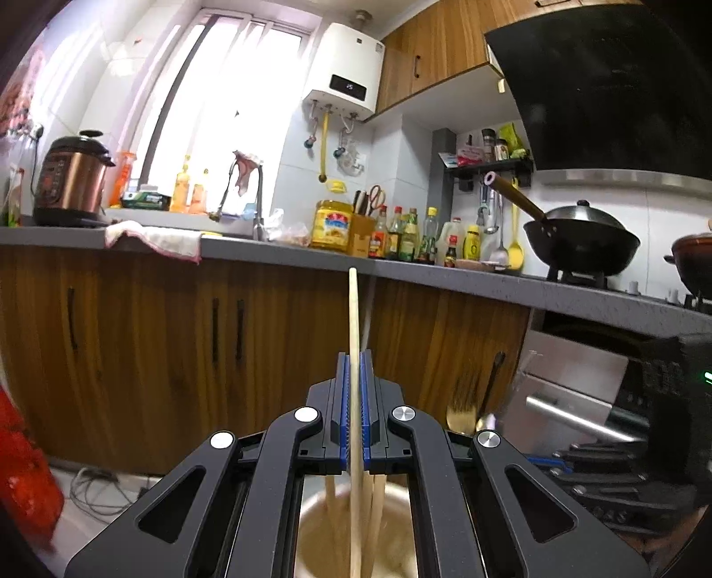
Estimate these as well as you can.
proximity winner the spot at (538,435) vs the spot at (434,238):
the spot at (538,435)
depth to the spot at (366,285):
80 cm
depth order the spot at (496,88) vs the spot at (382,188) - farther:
the spot at (382,188)
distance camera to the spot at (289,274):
68 cm
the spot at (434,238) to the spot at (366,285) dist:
41 cm
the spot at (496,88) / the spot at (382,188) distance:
71 cm
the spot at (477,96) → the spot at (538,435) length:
113 cm
